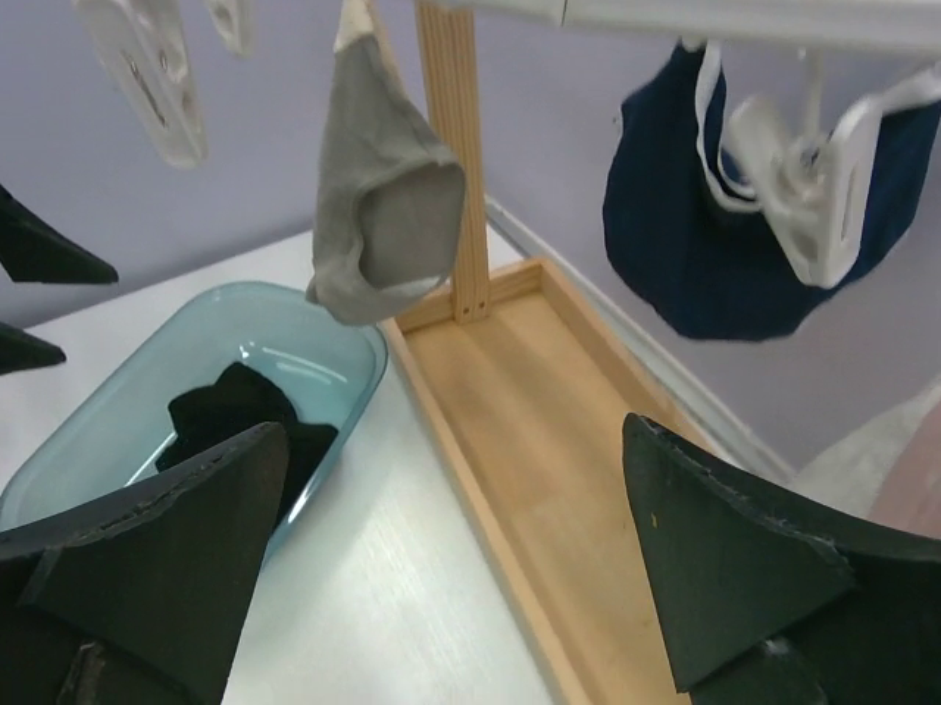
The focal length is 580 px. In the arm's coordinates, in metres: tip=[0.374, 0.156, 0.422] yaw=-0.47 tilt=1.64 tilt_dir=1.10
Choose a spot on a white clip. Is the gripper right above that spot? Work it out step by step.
White clip: pixel (138, 40)
Where the gripper would land: below the image
Offset right in the image ≈ -0.123 m
Offset up in the image ≈ 0.151 m
Image right, in the arm's axes = (cos(yaw), sin(yaw)) = (cos(-0.47), sin(-0.47)) = (0.892, -0.453)
Image up, in the arm's axes = (-sin(yaw), cos(yaw)) = (0.453, 0.892)
Move = offset right · image right + offset up · image up = -0.123 · (0.892, -0.453) + 0.151 · (0.453, 0.892) = (-0.041, 0.190) m
New position = tip + move = (0.374, 0.156) + (-0.041, 0.190) = (0.333, 0.346) m
Length of the move = √((-0.041)² + 0.190²) = 0.194 m
Lined up (within 0.02 m)? 0.194 ≥ 0.02, so no
